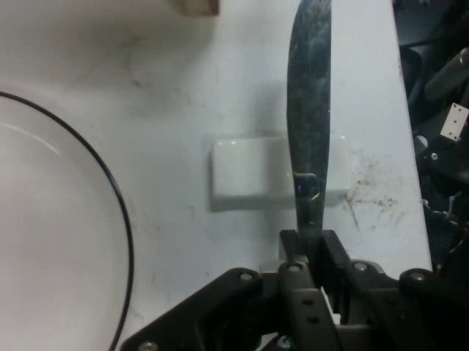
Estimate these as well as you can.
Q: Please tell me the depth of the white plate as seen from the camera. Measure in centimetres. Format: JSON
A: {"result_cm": 23.2}
